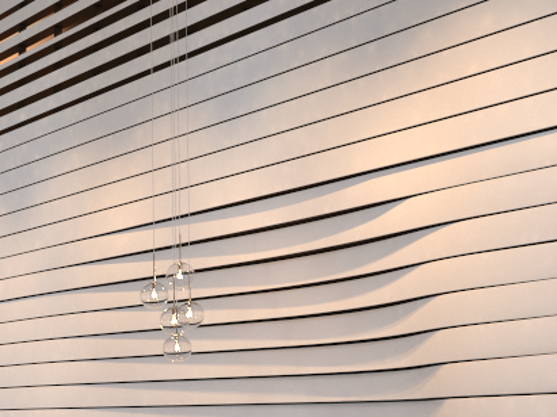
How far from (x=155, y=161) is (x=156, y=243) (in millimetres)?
558

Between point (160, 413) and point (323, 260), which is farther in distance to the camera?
point (160, 413)

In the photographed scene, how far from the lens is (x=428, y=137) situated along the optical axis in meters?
6.39

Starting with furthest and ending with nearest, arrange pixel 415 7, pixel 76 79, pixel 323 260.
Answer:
pixel 76 79 > pixel 323 260 > pixel 415 7

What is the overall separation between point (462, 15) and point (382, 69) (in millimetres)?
604

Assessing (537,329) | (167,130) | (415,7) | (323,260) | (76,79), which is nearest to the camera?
(537,329)

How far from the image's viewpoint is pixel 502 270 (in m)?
5.92

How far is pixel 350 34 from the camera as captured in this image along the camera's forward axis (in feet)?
22.7

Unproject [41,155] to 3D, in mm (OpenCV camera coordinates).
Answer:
(-1880, -424, 9462)

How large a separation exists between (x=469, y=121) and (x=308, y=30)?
1.41 meters

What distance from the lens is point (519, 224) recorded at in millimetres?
5874

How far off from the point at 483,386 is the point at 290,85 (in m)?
2.34

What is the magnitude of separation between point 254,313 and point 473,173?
6.97ft

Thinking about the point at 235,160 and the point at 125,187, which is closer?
the point at 235,160

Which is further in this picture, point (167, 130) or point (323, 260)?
point (167, 130)

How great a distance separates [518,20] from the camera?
603 cm

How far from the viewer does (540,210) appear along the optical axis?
5.79 meters

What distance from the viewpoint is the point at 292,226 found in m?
7.33

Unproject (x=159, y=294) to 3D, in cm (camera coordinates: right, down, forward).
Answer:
(-70, 50, 693)

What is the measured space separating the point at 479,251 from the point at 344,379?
1.75m

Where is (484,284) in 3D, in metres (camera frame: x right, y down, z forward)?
(1.02, 0.38, 6.00)

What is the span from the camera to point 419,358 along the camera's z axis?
21.5ft

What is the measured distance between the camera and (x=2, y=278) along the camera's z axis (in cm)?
977
